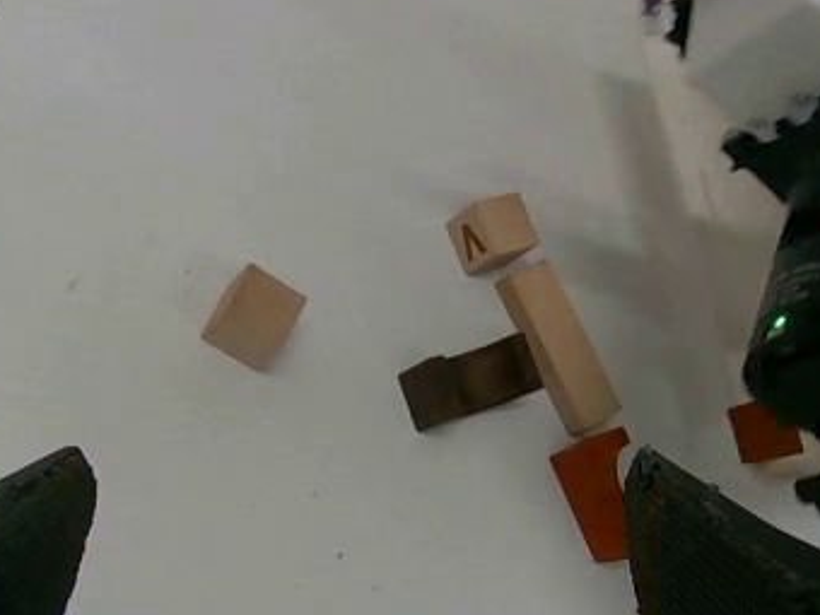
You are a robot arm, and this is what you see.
narrower than 2 cm, the tan cube at 490,232? True or false?

False

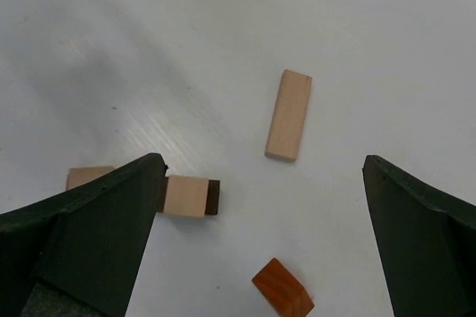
narrower than 1 cm, the orange-red block at 282,290? True or false?

False

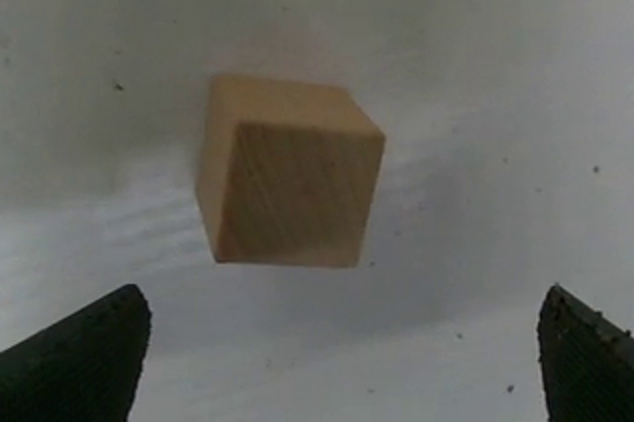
narrower than 5 cm, the pale tan cube at 293,153? True or false?

True

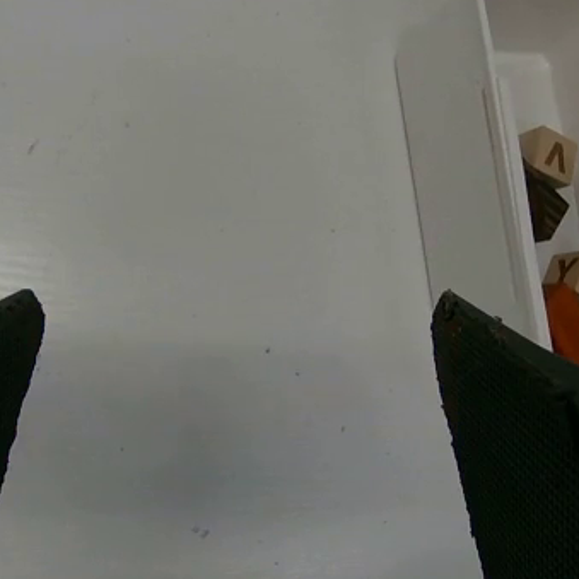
narrower than 8 cm, the block at 550,152? True or false?

True

